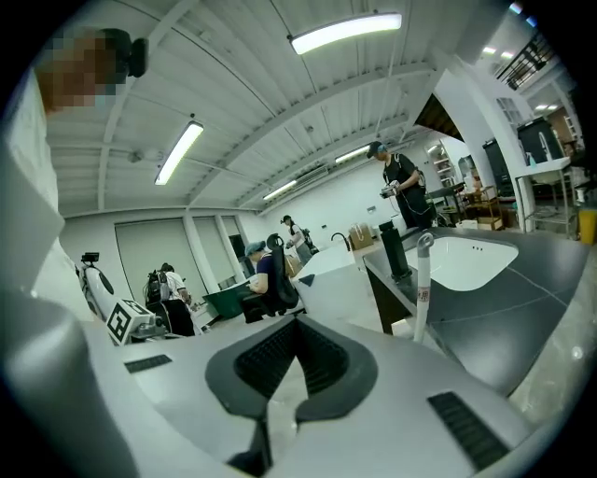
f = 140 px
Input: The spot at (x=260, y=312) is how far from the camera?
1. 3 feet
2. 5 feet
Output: 2
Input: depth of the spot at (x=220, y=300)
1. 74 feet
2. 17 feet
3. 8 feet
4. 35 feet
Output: 3
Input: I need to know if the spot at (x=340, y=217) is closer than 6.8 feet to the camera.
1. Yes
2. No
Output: 2
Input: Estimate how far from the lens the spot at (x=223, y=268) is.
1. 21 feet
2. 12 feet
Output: 2
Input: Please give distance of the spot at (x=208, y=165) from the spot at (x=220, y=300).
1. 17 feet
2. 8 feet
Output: 2
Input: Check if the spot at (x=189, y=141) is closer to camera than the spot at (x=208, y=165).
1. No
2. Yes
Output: 2
